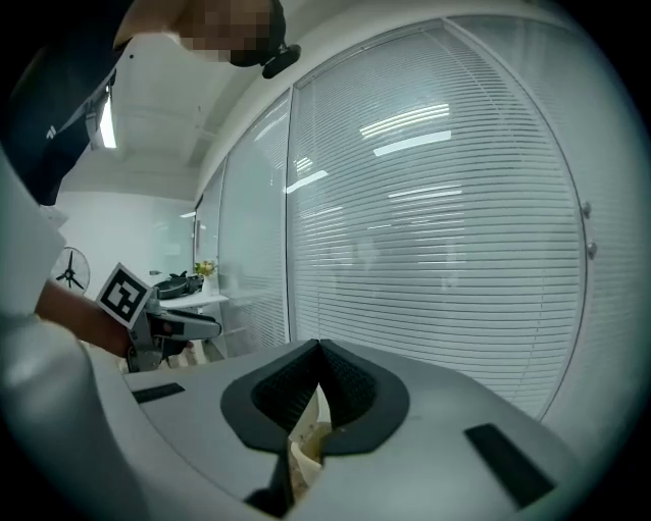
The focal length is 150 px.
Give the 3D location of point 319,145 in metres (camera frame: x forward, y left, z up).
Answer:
(0.563, 0.024, 0.488)

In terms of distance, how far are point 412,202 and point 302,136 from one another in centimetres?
61.7

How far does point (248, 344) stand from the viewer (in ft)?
3.063

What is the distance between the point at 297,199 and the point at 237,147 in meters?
1.153

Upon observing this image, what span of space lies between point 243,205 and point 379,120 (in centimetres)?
92.7

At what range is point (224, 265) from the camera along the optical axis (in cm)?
113.7

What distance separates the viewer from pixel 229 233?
3.581ft

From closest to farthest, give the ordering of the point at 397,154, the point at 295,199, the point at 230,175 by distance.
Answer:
the point at 397,154, the point at 295,199, the point at 230,175

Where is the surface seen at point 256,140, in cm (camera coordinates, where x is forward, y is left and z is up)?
(90.0, 50.3, 87.7)

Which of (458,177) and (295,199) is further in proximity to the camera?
(295,199)

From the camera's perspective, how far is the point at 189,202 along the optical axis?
231.0cm

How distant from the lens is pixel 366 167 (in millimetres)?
450

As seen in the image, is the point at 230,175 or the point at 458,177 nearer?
the point at 458,177

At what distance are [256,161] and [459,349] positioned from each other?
133.7cm

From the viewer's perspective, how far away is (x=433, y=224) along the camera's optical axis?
34.6cm

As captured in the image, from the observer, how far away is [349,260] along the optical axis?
0.499 meters

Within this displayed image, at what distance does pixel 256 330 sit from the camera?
2.790ft

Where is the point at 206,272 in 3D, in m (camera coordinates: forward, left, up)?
(1.048, 0.943, -0.098)

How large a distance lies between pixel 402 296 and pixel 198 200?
3019 mm

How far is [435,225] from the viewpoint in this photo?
0.342 metres

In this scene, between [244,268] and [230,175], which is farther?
[230,175]

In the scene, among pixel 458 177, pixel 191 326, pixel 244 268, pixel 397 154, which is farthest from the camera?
pixel 244 268

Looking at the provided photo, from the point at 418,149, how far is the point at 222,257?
1441 mm
